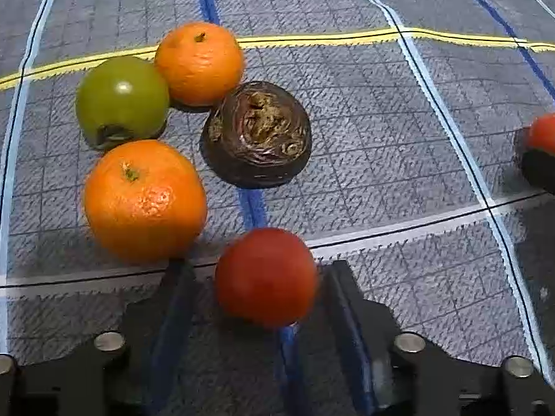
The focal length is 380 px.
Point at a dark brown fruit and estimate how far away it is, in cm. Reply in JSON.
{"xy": [256, 134], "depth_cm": 12.8}
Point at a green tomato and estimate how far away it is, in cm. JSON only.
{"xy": [122, 101], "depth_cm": 12.6}
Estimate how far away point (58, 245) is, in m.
0.126
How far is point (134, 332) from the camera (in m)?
0.079
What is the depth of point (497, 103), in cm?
17.8
